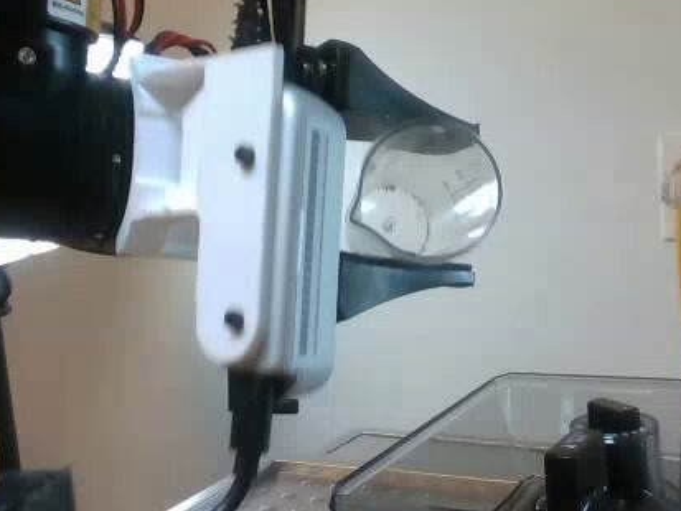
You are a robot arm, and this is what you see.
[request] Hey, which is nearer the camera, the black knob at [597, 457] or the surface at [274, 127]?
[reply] the surface at [274, 127]
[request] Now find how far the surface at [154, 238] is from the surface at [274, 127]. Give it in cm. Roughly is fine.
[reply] 7 centimetres
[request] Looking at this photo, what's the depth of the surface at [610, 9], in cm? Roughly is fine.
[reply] 115 centimetres
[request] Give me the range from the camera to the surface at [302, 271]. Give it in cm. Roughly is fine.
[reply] 27 centimetres
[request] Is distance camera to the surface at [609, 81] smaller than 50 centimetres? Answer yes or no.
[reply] no
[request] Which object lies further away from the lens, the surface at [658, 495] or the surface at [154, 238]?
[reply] the surface at [658, 495]
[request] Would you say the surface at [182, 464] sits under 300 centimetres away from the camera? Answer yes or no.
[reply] yes
